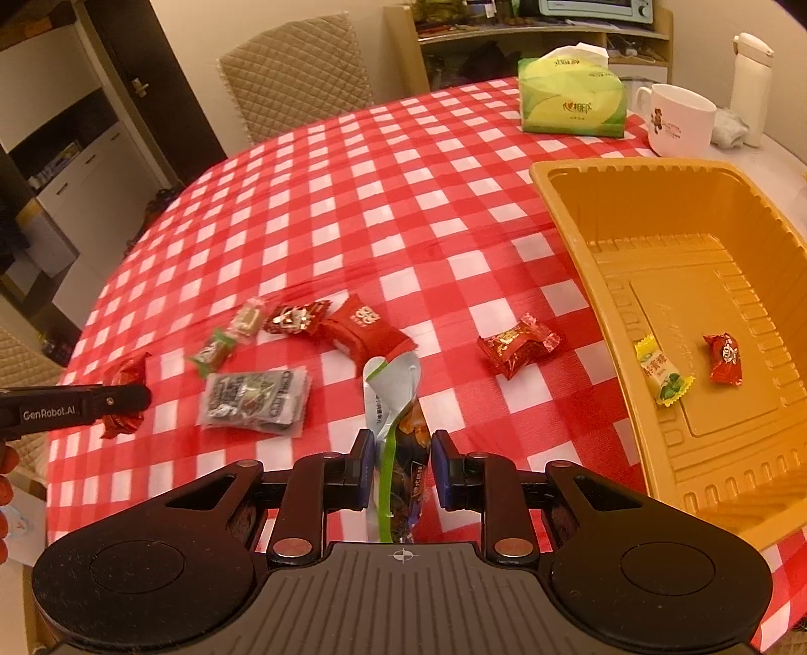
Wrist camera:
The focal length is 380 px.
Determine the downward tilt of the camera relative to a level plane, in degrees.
50
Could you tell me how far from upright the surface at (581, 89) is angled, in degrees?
34
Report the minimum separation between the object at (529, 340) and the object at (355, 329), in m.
0.044
